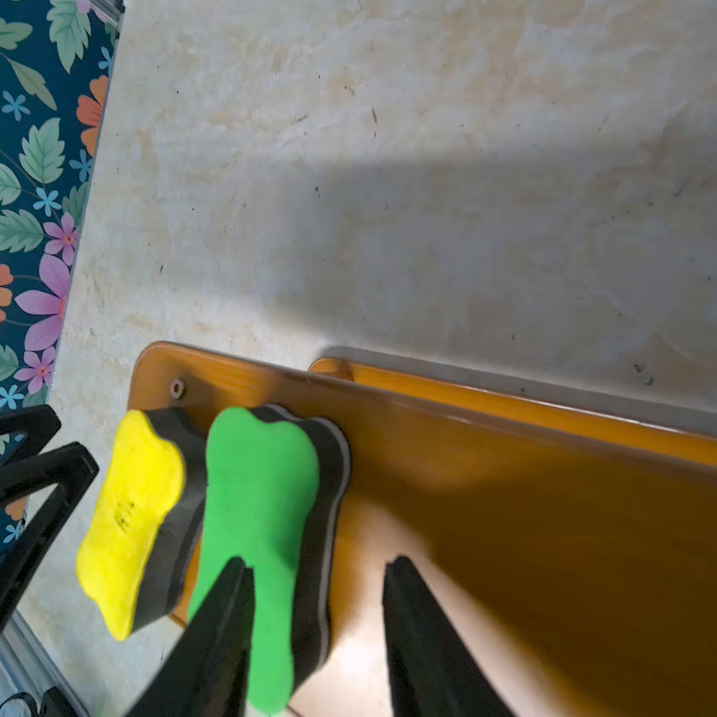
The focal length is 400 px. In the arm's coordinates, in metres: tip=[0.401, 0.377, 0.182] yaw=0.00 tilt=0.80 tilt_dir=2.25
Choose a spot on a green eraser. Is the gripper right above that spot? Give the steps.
Green eraser: at (260, 497)
Spot straight below the gripper: (349, 549)
Gap right in the image: about -0.017 m
Gap up in the image: about 0.014 m
Image right, in the arm's axes = (cos(yaw), sin(yaw)) = (cos(0.00), sin(0.00)) = (1.000, 0.000)
Image up, in the arm's axes = (-sin(yaw), cos(yaw)) = (0.000, 1.000)
Move = gap right * image right + gap up * image up = -0.017 * (1.000, 0.000) + 0.014 * (0.000, 1.000) = (-0.017, 0.014) m
New position = tip + move = (0.401, 0.377) + (-0.017, 0.014) = (0.384, 0.391) m
Length of the move = sqrt((-0.017)^2 + 0.014^2) = 0.022 m
Lined up (within 0.02 m)? 0.022 >= 0.02, so no
